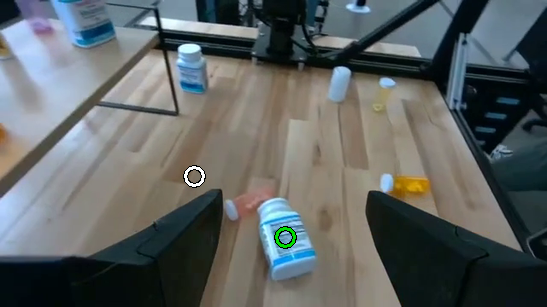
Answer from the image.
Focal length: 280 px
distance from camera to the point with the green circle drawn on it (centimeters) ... 30
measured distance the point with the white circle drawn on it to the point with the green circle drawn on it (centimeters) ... 17
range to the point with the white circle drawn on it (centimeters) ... 40
